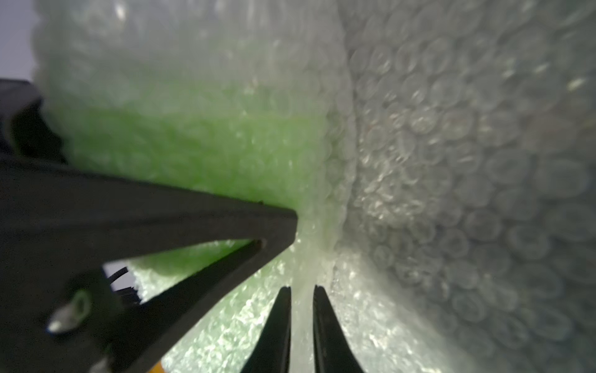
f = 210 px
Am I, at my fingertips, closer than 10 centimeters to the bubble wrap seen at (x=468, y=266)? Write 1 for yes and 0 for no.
1
